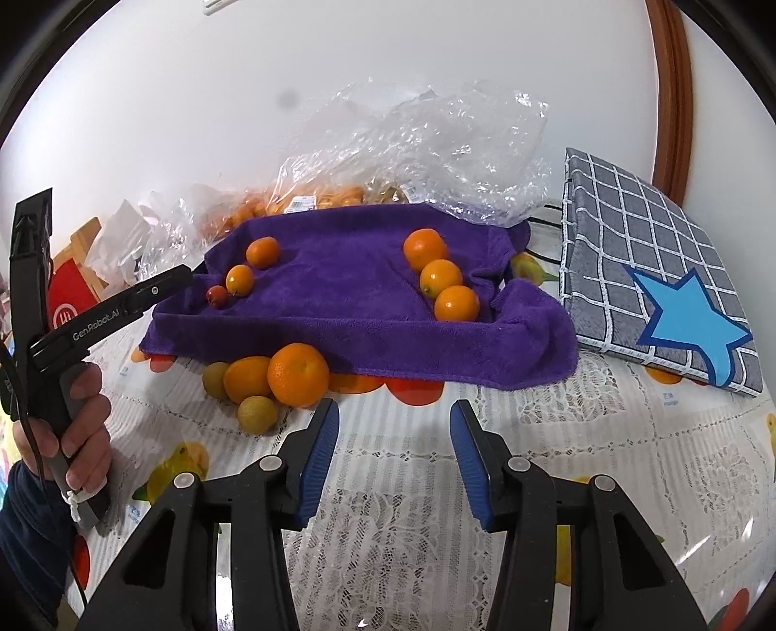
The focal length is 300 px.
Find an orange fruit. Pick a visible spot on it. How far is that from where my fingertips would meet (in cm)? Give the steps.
Where the fingertips would meet: pixel (396, 413), depth ~ 12.9 cm
Orange fruit: pixel (297, 375), depth ~ 16.9 cm
Ahead = object depth - fingertip depth = 16.9 - 12.9 = 4.0 cm
Right of the fingertips ~ -5.8 cm
Down from the fingertips ~ -1.0 cm
Total distance = sqrt(ahead**2 + right**2 + down**2) = sqrt(4.0**2 + (-5.8)**2 + (-1.0)**2) = 7.1 cm
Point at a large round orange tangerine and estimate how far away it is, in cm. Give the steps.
Pixel: (456, 303)
Edges: (434, 302), (479, 304)
Span in pixels = sqrt((479 - 434)**2 + (304 - 302)**2) = 45 px
Actual span ~ 3.1 cm
Distance = focal length * actual span / span in pixels = 300 * 3.1 / 45 = 20.7 cm
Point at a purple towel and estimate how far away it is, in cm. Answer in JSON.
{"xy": [340, 290], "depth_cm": 26.7}
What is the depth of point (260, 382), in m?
0.18
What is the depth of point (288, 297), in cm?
26.9
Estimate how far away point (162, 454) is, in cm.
15.7
